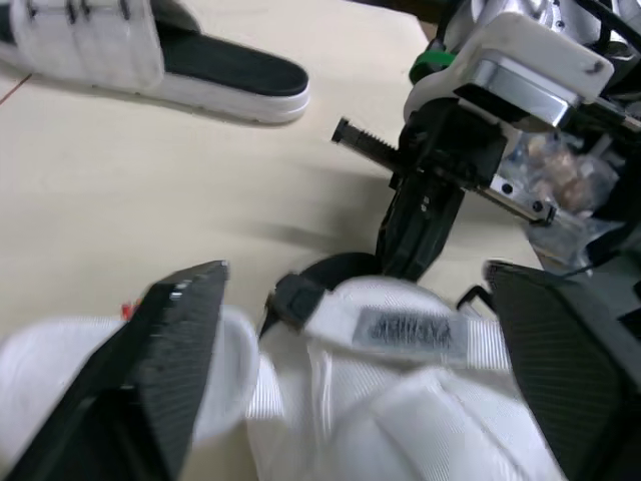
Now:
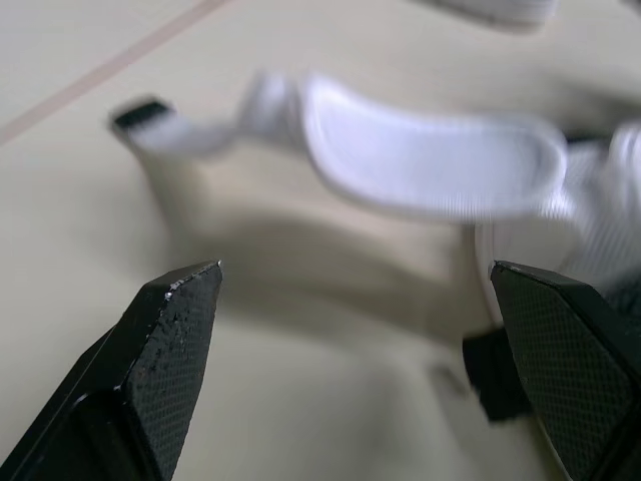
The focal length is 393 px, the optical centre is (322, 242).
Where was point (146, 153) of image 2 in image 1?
out of view
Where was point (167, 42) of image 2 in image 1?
out of view
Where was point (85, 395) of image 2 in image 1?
on the gripper
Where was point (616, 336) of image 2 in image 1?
on the gripper
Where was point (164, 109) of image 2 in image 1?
out of view
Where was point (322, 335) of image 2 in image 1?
out of view
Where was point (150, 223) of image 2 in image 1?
out of view
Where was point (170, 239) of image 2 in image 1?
out of view
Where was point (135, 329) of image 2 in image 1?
on the gripper
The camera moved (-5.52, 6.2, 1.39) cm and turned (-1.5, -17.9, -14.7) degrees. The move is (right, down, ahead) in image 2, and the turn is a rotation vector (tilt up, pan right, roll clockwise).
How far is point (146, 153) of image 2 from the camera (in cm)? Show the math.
Match in image 1: out of view, so can't triangulate
Depth by eye ≈ 16.8 cm
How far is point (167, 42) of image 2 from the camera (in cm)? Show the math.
Match in image 1: out of view, so can't triangulate
Depth by eye ≈ 23.0 cm
